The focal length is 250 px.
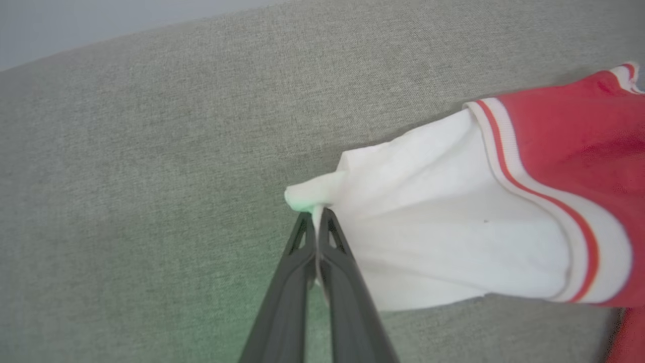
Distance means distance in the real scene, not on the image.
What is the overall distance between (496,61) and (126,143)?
0.276 m

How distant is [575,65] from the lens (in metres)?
0.183

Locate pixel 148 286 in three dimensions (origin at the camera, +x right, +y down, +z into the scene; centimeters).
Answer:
(-10.2, 6.6, 14.5)

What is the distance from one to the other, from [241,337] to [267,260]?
4.3 cm

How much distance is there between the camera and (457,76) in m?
0.179

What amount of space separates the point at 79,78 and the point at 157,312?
0.626 ft

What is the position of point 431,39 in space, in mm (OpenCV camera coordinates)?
(86, -105, 190)

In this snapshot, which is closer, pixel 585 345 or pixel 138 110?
pixel 585 345

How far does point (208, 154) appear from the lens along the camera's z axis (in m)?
0.166

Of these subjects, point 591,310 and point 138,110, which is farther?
point 138,110

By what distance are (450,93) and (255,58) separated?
0.475 ft

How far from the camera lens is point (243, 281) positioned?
14.3 centimetres

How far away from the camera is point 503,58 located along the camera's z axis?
18.4 centimetres

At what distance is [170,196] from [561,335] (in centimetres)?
24.5

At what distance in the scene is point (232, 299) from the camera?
14.1 cm

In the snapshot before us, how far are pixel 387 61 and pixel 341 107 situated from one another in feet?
0.170

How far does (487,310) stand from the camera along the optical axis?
0.134 metres

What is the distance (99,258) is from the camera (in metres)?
0.150

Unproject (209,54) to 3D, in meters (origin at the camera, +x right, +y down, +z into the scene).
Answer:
(-0.084, -0.091, 0.187)

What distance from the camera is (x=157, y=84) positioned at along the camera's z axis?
0.599 ft
